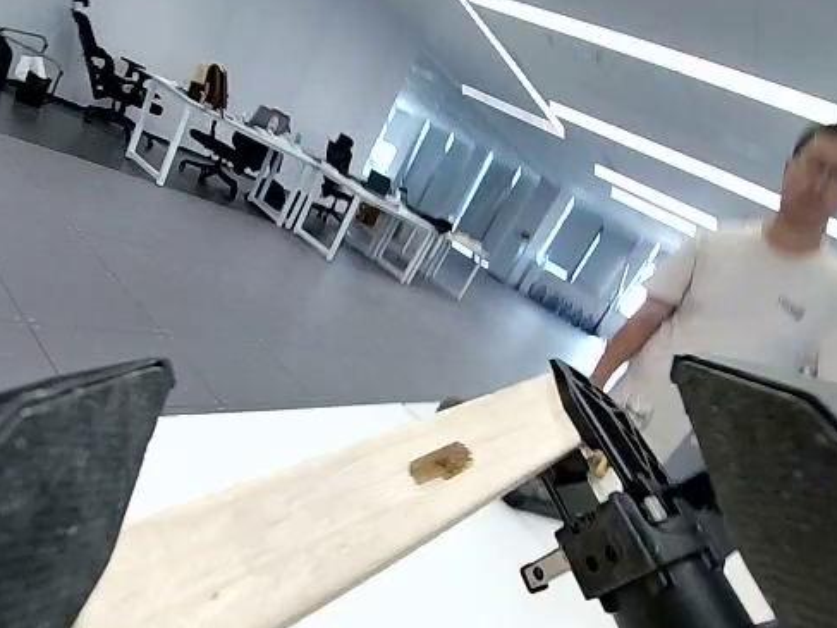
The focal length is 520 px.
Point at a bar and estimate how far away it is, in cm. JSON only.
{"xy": [325, 529], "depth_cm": 14.9}
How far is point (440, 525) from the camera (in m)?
0.171
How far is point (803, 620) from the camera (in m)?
0.064
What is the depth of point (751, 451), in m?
0.073
